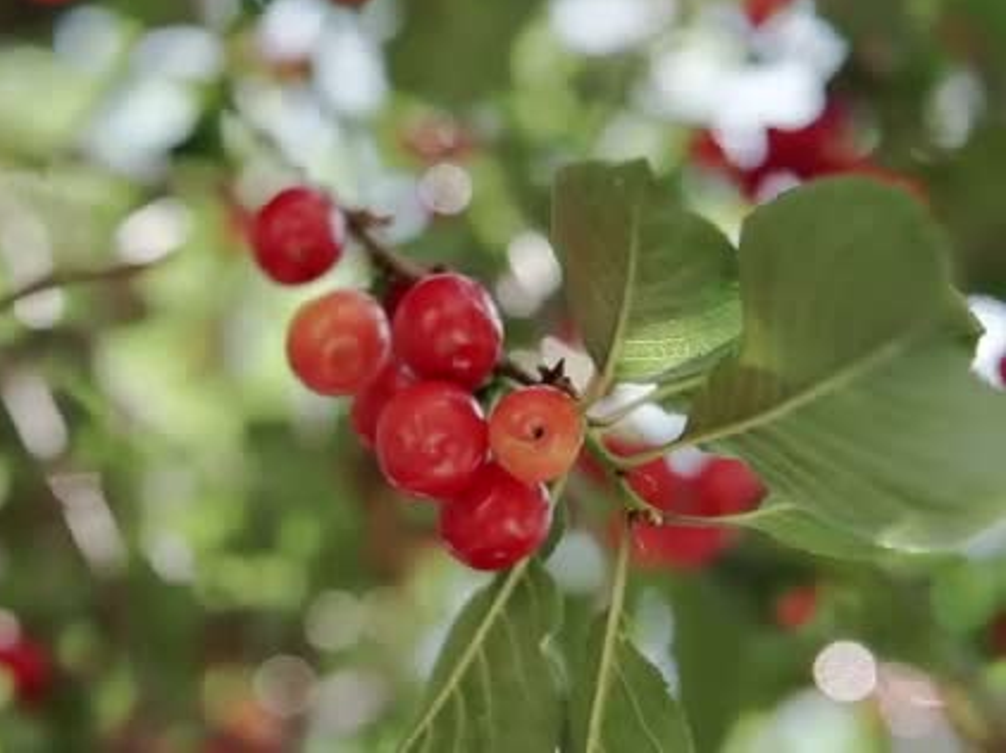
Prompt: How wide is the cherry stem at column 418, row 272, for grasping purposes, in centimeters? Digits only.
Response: 0.2

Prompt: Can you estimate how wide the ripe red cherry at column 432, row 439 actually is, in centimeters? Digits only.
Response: 1.1

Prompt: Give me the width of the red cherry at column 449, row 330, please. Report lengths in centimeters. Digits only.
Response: 1.2

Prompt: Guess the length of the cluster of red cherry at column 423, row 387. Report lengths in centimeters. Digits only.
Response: 4.4

